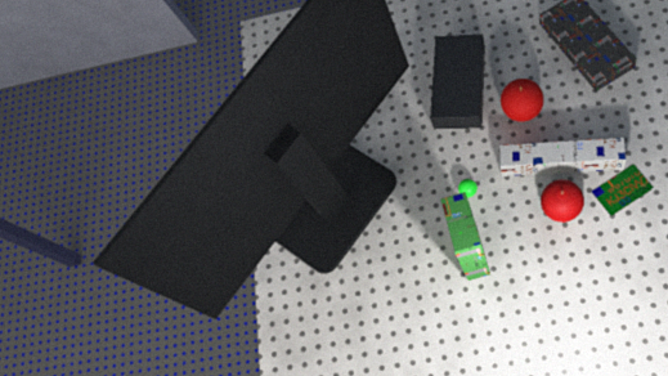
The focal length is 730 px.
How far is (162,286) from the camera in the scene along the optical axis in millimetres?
1023

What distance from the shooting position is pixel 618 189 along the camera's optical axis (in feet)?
3.806

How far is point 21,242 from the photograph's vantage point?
214.9 centimetres

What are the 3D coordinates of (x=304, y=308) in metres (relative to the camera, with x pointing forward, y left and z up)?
(1.243, 0.049, -0.205)

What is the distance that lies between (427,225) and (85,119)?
1.713 metres

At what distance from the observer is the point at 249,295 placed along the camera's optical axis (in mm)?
2172

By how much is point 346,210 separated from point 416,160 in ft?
0.500

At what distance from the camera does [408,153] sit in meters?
1.292

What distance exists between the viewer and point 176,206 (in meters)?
0.954

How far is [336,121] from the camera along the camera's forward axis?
45.66 inches

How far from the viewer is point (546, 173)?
1202 mm

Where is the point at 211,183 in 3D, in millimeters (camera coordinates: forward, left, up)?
(986, 162, 6)

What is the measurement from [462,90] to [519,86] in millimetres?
103

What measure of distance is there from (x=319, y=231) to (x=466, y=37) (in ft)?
1.427

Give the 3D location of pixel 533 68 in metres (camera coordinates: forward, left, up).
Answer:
(1.283, -0.360, 0.215)

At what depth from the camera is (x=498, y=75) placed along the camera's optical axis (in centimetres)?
129.8

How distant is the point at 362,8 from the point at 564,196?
1.403 ft
